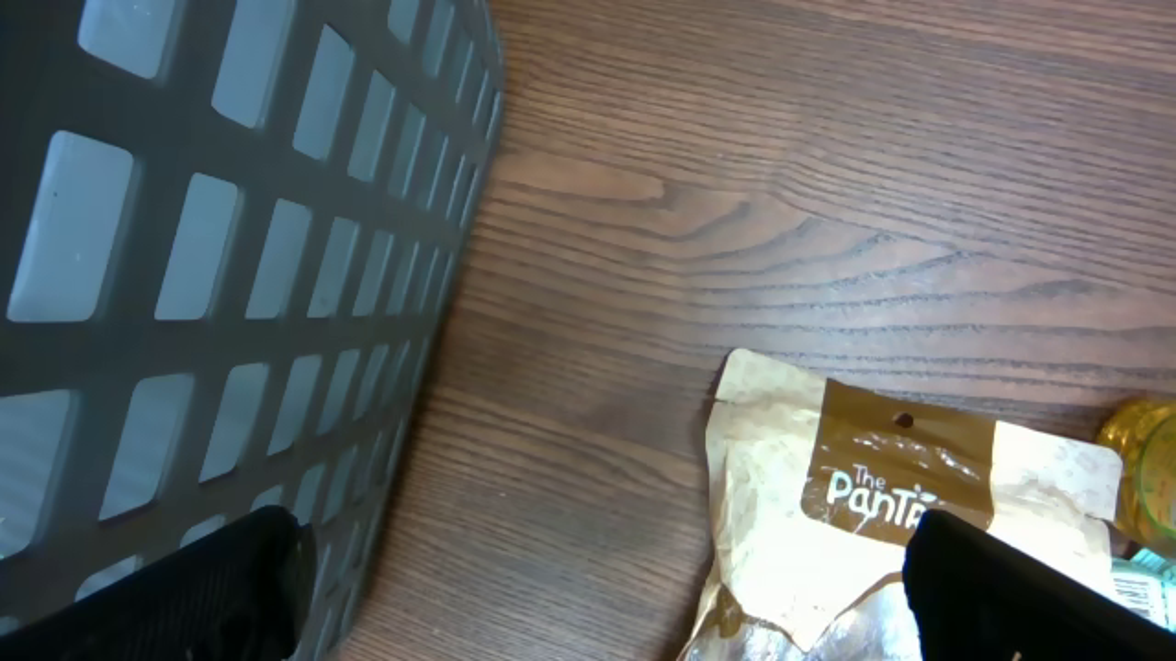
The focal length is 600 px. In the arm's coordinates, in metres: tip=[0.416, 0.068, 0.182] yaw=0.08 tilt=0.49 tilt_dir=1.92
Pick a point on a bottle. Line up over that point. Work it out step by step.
Bottle: pixel (1136, 432)
Where the gripper would land: (643, 411)
Offset right in the image ≈ 0.193 m
Offset up in the image ≈ 0.000 m
Image right, in the arm's axes = (cos(yaw), sin(yaw)) = (cos(0.08), sin(0.08)) = (0.997, 0.080)
Image up, in the arm's axes = (-sin(yaw), cos(yaw)) = (-0.080, 0.997)
Move = offset right · image right + offset up · image up = 0.193 · (0.997, 0.080) + 0.000 · (-0.080, 0.997) = (0.192, 0.015) m
Goal = tip + move = (0.416, 0.068) + (0.192, 0.015) = (0.608, 0.083) m
Length of the move = √(0.192² + 0.015²) = 0.193 m
Lined up to begin with (within 0.02 m)? 0.193 ≥ 0.02, so no
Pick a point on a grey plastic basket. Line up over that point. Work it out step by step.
Grey plastic basket: pixel (247, 138)
Where the gripper would land: (643, 411)
Offset right in the image ≈ -0.078 m
Offset up in the image ≈ 0.075 m
Image right, in the arm's axes = (cos(yaw), sin(yaw)) = (cos(0.08), sin(0.08)) = (0.997, 0.080)
Image up, in the arm's axes = (-sin(yaw), cos(yaw)) = (-0.080, 0.997)
Move = offset right · image right + offset up · image up = -0.078 · (0.997, 0.080) + 0.075 · (-0.080, 0.997) = (-0.084, 0.069) m
Goal = tip + move = (0.416, 0.068) + (-0.084, 0.069) = (0.332, 0.137) m
Length of the move = √((-0.084)² + 0.069²) = 0.109 m
Lined up to begin with (within 0.02 m)? 0.109 ≥ 0.02, so no
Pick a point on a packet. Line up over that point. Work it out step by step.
Packet: pixel (835, 459)
Where the gripper would land: (643, 411)
Offset right in the image ≈ 0.079 m
Offset up in the image ≈ -0.014 m
Image right, in the arm's axes = (cos(yaw), sin(yaw)) = (cos(0.08), sin(0.08)) = (0.997, 0.080)
Image up, in the arm's axes = (-sin(yaw), cos(yaw)) = (-0.080, 0.997)
Move = offset right · image right + offset up · image up = 0.079 · (0.997, 0.080) + (-0.014) · (-0.080, 0.997) = (0.080, -0.008) m
Goal = tip + move = (0.416, 0.068) + (0.080, -0.008) = (0.496, 0.060) m
Length of the move = √(0.080² + (-0.008)²) = 0.080 m
Lined up to begin with (within 0.02 m)? 0.080 ≥ 0.02, so no
